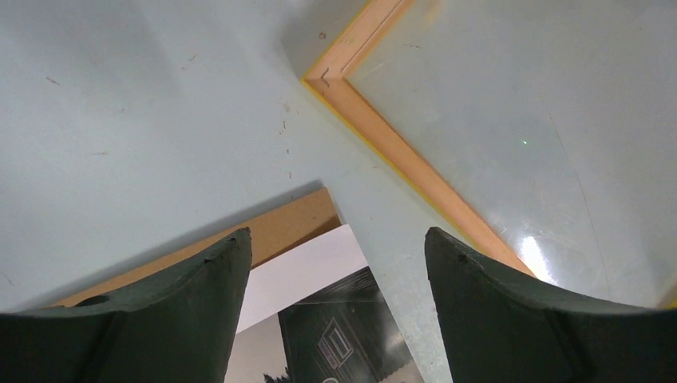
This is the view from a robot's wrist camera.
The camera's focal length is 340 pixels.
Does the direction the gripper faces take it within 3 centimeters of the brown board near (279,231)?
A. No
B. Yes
A. No
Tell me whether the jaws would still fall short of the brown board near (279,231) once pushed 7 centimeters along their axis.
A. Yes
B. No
B. No
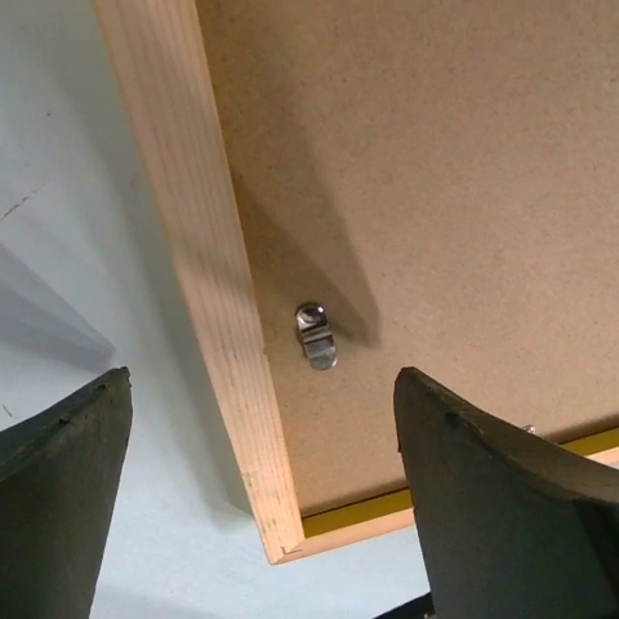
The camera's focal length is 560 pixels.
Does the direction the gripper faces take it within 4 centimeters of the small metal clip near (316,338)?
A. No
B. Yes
B. Yes
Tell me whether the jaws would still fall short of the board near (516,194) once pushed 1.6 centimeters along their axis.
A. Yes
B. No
A. Yes
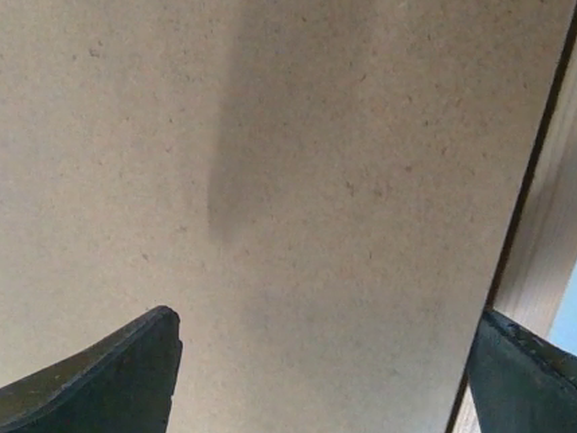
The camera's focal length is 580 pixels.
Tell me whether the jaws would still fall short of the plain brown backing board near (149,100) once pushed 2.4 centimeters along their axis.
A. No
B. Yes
B. Yes
